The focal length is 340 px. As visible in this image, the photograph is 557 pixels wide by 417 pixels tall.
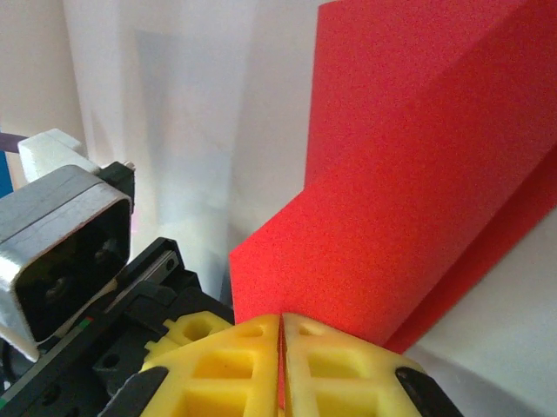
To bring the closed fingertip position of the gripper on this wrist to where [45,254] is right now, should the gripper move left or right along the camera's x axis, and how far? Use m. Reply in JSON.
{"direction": "left", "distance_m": 0.063}

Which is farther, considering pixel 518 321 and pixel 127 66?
pixel 127 66

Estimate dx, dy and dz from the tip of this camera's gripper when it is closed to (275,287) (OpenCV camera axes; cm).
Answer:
(-0.2, -1.1, 0.2)

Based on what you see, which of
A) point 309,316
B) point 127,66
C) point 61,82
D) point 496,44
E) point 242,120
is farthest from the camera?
point 61,82

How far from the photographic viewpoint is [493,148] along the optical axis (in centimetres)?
6.5

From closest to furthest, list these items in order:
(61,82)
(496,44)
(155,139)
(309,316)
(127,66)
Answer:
(496,44), (309,316), (155,139), (127,66), (61,82)

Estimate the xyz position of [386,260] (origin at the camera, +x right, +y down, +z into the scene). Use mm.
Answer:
(25, 12, 78)

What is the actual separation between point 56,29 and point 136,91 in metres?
0.490

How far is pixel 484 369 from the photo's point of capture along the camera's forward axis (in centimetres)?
7.7

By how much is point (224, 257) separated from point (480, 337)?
13.5 cm

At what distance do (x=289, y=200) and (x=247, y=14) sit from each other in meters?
0.074

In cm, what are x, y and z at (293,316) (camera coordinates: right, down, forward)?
(0.4, 2.7, 8.7)

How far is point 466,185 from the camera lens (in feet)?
0.223

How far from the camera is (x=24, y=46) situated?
0.595 metres

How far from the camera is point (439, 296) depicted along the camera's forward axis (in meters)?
0.080

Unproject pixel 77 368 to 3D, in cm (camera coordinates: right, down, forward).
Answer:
(-7.3, 5.9, 12.4)

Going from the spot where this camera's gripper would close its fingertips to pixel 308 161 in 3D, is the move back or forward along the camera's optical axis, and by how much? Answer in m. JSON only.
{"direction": "forward", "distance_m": 0.021}

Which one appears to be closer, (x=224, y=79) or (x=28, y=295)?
(x=28, y=295)

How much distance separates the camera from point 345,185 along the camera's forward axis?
0.268ft

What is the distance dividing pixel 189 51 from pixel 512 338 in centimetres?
18.5

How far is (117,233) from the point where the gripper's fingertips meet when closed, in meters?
0.068

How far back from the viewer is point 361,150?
79mm

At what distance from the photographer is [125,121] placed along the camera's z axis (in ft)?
1.102

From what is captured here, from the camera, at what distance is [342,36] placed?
0.308 feet

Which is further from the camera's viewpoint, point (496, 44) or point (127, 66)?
point (127, 66)

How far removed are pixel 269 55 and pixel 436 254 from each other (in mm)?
91

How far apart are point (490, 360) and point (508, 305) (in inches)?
0.57
